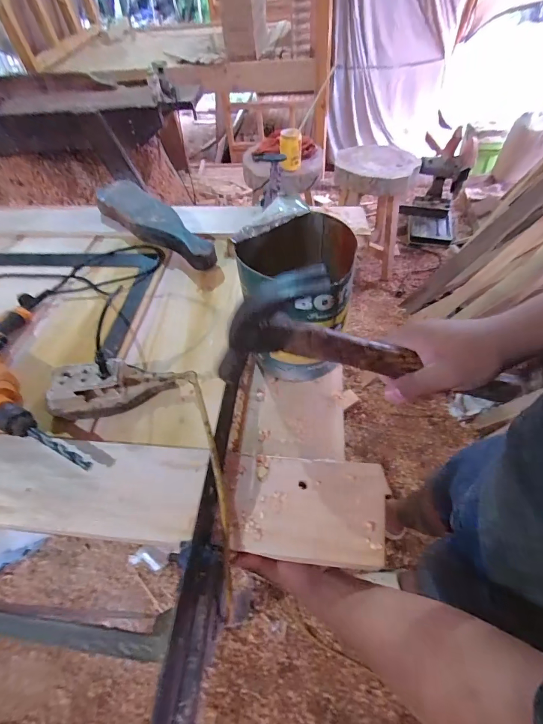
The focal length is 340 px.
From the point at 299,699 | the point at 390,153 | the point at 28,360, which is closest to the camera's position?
the point at 28,360

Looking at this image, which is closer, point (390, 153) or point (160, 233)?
point (160, 233)

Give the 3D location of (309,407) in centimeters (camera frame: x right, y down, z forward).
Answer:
(5.8, 7.0, 51.8)

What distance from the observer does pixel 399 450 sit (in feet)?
4.34

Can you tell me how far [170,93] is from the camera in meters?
1.81

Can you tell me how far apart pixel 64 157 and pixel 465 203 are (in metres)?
2.50

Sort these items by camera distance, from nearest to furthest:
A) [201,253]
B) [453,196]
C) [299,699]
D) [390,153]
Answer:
[201,253] → [299,699] → [390,153] → [453,196]

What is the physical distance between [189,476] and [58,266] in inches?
25.09

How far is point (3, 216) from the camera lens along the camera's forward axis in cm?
92.8

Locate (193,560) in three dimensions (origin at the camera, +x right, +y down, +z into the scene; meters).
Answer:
(-0.087, 0.220, 0.374)

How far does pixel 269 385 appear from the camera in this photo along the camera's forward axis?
0.54 meters

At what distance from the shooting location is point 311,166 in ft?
5.25

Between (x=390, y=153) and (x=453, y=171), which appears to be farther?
(x=453, y=171)

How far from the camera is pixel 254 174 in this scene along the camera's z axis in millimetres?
1532

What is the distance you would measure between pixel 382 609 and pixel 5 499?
49.4cm

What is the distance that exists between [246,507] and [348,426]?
39.91 inches

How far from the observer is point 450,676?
0.27 metres

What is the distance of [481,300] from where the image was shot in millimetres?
1307

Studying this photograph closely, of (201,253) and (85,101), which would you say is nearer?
(201,253)

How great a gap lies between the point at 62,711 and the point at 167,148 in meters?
2.70

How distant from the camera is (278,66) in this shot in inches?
80.29

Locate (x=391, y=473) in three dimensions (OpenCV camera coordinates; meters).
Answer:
(0.455, 0.423, 1.279)

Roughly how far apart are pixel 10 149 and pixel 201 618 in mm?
2841
